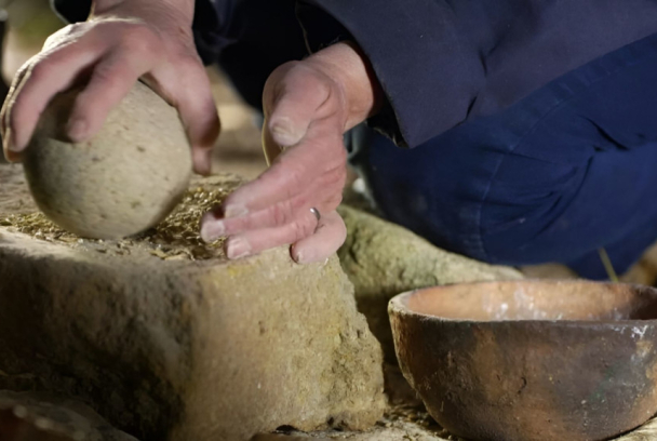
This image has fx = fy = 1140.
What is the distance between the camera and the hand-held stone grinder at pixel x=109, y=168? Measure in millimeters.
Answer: 891mm
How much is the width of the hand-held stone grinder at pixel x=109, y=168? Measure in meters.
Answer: 0.130m
